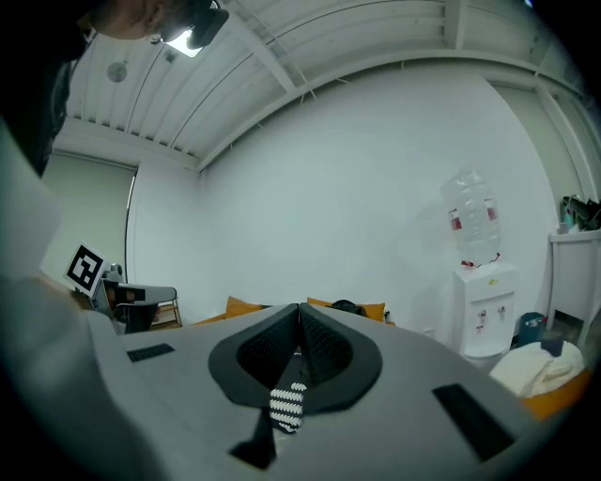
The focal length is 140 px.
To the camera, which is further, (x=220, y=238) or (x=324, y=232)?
(x=220, y=238)

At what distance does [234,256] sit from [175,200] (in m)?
1.317

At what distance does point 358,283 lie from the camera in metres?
0.911

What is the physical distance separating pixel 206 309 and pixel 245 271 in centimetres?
121.0

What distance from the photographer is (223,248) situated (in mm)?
1630

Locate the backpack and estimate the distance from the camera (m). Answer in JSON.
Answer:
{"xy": [345, 305], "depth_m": 0.717}

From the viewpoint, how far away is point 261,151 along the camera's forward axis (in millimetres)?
1444

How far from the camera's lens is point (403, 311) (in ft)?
2.475

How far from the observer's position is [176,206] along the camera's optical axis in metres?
1.640

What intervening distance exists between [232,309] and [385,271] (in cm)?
138.6

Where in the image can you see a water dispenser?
(484, 291)

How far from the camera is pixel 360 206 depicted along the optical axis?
939 millimetres

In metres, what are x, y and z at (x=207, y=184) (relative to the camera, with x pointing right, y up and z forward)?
(-1.533, 0.850, 1.991)

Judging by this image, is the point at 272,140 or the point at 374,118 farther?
the point at 272,140

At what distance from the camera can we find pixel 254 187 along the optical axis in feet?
4.742

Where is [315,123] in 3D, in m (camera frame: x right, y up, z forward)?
(0.138, 1.078, 1.141)

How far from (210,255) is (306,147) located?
179.7 centimetres

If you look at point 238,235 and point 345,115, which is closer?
point 345,115

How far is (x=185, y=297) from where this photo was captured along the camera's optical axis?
1533mm
